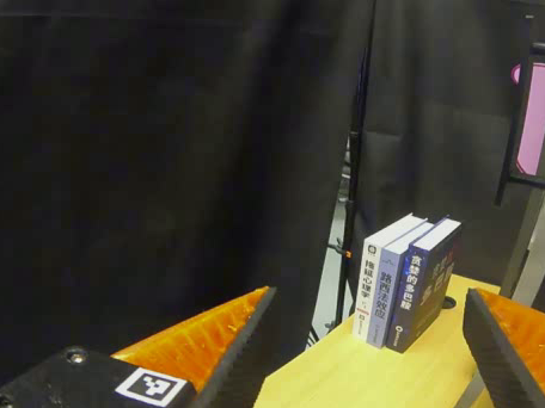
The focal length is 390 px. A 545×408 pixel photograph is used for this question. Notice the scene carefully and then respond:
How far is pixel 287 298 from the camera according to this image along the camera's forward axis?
88.5 cm

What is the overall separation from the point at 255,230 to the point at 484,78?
0.585m

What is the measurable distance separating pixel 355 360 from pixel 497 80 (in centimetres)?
69.2

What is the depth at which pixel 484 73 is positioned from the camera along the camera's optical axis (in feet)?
2.114

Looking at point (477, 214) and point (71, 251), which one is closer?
point (71, 251)

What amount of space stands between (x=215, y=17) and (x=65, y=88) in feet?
0.806

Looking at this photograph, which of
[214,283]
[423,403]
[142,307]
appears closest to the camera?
[423,403]

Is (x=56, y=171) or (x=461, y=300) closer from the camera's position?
(x=56, y=171)

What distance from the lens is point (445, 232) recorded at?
593 mm

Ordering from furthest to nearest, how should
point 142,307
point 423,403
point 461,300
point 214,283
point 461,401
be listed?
point 461,300, point 214,283, point 142,307, point 423,403, point 461,401

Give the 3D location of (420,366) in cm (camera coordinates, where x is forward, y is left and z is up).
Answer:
(61.0, -23.9, -35.4)

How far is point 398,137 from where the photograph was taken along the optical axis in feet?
2.620

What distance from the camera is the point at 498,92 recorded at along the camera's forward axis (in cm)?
64.0

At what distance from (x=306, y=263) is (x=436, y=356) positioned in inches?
14.72

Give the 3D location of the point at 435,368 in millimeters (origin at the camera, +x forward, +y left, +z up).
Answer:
(596, -264, -356)

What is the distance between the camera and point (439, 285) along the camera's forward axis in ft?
2.151

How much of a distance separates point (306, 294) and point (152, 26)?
0.742 metres

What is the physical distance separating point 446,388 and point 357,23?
31.82 inches

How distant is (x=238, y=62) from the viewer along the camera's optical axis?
0.550 metres

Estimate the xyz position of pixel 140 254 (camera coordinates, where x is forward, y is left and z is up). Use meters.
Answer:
(0.573, 0.209, -0.096)

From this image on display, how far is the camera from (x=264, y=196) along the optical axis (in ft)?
2.398

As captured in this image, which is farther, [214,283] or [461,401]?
[214,283]

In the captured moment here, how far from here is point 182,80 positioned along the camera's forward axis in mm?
505
